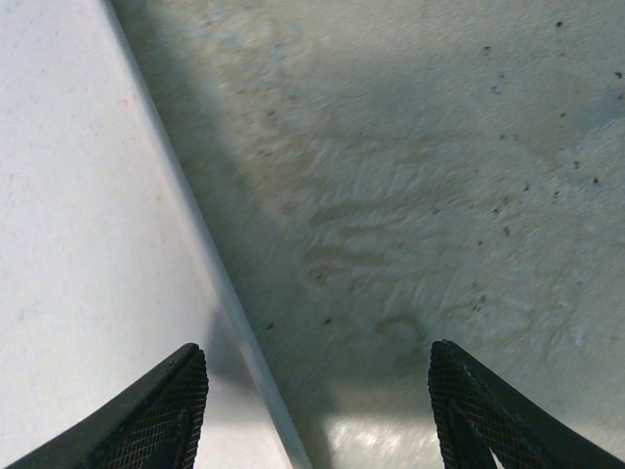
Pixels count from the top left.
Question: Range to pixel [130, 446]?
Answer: About 6.1 centimeters from the camera.

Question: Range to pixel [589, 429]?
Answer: About 9.8 centimeters from the camera.

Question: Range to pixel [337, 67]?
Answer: About 9.7 centimeters from the camera.

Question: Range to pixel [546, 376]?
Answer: About 9.8 centimeters from the camera.

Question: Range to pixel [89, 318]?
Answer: About 10.4 centimeters from the camera.

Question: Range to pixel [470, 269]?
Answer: About 9.7 centimeters from the camera.

